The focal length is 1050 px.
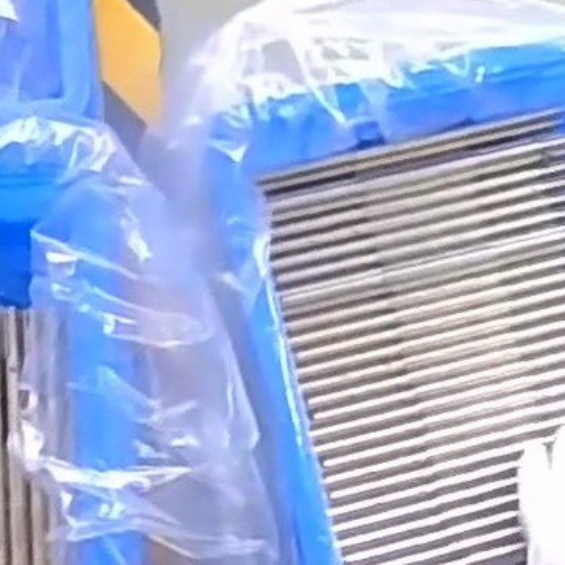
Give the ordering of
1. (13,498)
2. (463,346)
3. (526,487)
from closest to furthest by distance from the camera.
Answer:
(13,498), (526,487), (463,346)

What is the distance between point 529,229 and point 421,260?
7.7 cm

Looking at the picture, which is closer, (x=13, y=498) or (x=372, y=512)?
(x=13, y=498)

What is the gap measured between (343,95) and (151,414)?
229mm

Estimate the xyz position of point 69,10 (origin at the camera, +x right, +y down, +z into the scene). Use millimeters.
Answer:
(-119, -152, 609)

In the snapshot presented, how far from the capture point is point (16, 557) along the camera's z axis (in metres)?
0.50

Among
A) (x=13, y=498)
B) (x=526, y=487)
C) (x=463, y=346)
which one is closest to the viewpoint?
(x=13, y=498)

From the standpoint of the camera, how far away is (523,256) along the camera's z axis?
2.215 feet

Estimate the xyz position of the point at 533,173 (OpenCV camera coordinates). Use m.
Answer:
(0.163, -0.070, 0.685)

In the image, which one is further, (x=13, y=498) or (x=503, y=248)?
(x=503, y=248)

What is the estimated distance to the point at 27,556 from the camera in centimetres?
49.9

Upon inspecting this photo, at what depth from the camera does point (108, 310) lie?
475 mm

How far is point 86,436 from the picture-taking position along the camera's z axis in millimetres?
467

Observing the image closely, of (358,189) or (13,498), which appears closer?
(13,498)

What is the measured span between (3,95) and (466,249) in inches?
11.78

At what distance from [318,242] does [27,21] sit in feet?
0.72

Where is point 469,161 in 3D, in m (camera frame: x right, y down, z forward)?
(0.122, -0.079, 0.689)

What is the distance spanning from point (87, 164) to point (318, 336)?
0.705 ft

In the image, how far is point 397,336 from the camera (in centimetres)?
65.9

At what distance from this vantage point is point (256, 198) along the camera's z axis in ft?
1.98

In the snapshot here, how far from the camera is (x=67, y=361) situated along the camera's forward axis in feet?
1.54

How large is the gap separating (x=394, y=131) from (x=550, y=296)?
15.0 cm

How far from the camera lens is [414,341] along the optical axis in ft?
2.17
